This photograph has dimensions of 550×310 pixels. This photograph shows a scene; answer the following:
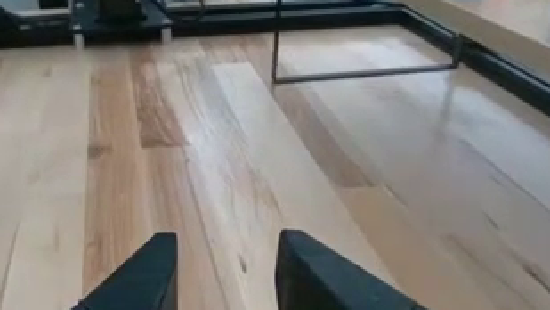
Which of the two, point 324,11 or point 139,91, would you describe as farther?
point 324,11

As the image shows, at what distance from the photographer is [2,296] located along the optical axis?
0.999 feet

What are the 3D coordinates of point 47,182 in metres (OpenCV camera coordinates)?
(-0.170, 0.021, 0.410)

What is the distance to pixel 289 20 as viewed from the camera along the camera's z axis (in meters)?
0.77

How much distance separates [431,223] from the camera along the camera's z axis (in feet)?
1.30

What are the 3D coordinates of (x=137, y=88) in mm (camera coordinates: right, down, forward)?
(-140, -68, 576)

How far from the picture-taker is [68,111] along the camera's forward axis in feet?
1.71

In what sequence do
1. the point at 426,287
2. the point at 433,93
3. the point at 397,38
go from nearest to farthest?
1. the point at 426,287
2. the point at 433,93
3. the point at 397,38

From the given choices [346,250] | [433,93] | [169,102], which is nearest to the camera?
[346,250]

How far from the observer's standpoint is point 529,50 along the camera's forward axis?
0.26 metres

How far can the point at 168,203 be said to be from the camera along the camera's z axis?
397 mm

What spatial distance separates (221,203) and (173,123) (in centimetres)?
13.4

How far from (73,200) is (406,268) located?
22.3 centimetres

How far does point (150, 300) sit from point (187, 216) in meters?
0.32

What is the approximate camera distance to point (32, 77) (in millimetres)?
591

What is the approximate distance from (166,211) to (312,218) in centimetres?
9.8

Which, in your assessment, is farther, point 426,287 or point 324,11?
point 324,11

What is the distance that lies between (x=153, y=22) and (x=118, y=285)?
0.67 metres

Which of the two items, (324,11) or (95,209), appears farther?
(324,11)

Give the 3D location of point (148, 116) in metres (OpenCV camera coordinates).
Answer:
(-0.116, -0.035, 0.518)

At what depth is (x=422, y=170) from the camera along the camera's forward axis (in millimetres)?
459

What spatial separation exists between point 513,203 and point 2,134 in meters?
0.40

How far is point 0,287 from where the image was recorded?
310 mm
